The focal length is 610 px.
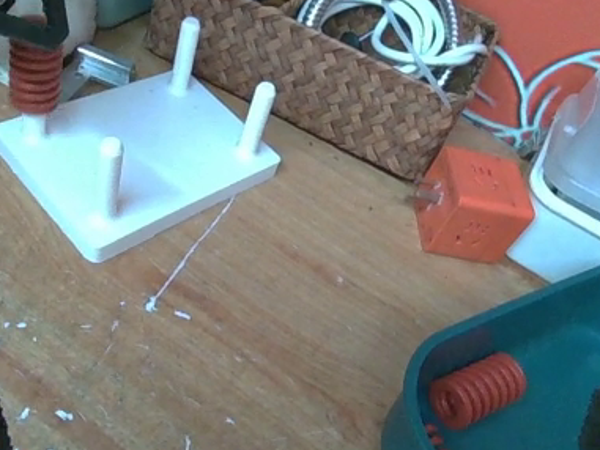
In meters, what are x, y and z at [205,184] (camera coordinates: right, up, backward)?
(-0.064, 0.027, -0.410)

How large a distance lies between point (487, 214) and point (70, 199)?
0.273 m

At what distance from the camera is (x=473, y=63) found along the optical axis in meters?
0.482

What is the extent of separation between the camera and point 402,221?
468 mm

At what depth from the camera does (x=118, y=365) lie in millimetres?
325

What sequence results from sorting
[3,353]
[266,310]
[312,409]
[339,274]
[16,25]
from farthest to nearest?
1. [339,274]
2. [266,310]
3. [312,409]
4. [3,353]
5. [16,25]

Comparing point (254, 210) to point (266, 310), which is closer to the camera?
point (266, 310)

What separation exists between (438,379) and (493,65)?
354 mm

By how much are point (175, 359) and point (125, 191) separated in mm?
115

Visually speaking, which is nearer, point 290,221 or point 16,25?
point 16,25

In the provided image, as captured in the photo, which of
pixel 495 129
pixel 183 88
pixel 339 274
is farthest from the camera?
pixel 495 129

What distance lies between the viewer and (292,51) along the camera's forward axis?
45.2 centimetres

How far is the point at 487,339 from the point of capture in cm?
35.7

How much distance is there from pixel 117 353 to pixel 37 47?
175mm

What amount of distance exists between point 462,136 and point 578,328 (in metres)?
0.220

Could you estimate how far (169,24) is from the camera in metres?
0.479

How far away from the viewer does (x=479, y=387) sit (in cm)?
34.7

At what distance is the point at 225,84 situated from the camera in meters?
0.491

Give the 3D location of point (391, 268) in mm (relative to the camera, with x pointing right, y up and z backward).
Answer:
(64, -30, -433)

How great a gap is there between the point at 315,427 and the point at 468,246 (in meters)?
0.183

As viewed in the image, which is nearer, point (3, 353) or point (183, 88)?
point (3, 353)

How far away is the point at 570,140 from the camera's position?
424 millimetres

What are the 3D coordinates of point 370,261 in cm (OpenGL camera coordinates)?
(4.9, -2.6, -43.1)
